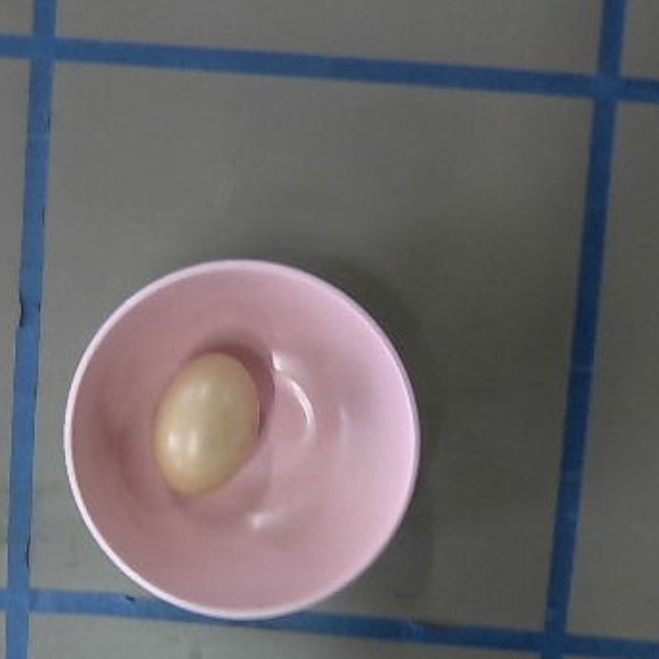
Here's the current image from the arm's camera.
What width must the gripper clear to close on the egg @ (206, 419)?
~4 cm

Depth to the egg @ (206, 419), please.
~36 cm

